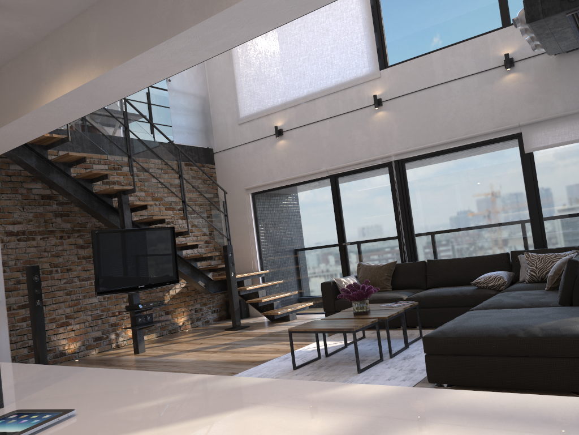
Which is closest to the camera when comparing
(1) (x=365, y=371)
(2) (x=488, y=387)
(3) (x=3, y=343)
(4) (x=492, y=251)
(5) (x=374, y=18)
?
(2) (x=488, y=387)

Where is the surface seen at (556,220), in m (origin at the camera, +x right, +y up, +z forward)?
(3.06, 0.06, 5.76)

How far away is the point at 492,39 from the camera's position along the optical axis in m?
6.01

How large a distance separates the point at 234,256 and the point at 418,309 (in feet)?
14.0

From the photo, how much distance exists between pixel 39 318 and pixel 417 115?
5.20 meters

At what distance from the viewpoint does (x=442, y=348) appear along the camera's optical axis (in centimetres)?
321

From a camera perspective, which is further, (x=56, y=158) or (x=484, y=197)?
(x=484, y=197)

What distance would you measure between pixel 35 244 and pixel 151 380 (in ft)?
17.8

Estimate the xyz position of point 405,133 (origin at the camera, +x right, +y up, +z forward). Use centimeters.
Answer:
(155, 122, 669)

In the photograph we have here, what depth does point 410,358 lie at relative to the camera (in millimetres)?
4126

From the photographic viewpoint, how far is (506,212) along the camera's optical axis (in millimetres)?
6062

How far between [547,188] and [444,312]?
6.57ft

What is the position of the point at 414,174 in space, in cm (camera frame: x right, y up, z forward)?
(167, 68, 673)

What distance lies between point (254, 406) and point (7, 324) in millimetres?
5680

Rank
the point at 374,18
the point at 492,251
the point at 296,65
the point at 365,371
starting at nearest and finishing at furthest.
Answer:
1. the point at 365,371
2. the point at 492,251
3. the point at 374,18
4. the point at 296,65

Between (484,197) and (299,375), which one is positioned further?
(484,197)

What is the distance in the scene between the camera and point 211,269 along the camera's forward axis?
7.59 meters

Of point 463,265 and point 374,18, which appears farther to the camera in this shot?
point 374,18

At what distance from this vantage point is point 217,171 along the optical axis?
344 inches

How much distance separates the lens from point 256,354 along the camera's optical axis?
5.12 meters

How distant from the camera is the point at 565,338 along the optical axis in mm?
2811

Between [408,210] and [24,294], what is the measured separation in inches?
193

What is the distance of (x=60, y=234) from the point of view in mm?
6326
